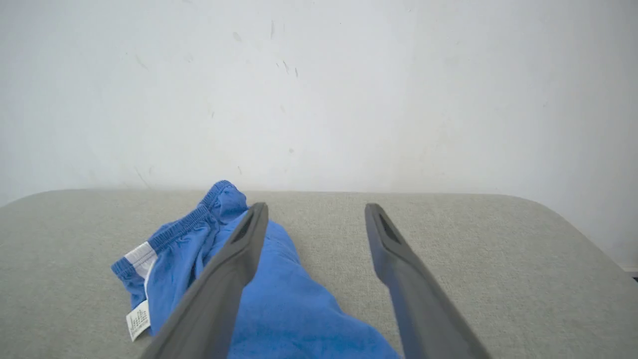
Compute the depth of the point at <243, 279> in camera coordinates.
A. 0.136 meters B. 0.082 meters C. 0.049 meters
B.
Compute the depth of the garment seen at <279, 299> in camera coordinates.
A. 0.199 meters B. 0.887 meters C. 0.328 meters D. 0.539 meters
A.
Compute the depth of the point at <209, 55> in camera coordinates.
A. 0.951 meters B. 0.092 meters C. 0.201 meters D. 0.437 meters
D.
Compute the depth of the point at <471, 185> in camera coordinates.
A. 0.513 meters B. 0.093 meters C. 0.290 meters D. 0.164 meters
A.
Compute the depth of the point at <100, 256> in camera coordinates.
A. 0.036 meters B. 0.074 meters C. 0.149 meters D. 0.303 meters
D.
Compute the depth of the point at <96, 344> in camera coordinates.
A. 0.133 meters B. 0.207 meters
B.
